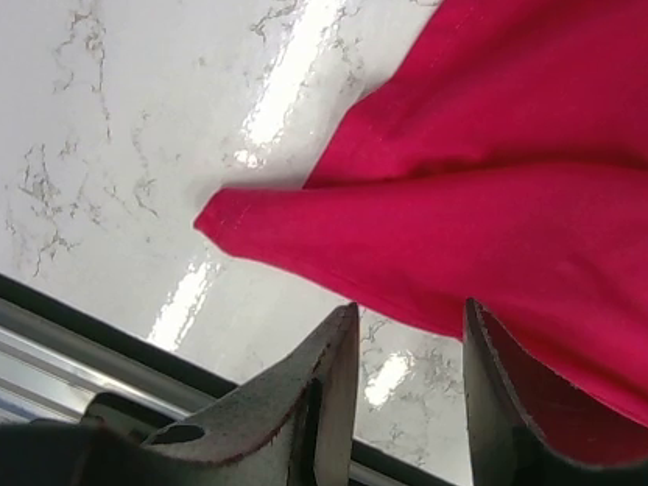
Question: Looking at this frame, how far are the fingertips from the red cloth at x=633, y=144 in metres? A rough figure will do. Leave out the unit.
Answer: 0.17

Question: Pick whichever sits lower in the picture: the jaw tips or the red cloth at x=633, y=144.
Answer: the jaw tips

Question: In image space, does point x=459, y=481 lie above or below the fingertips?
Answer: below

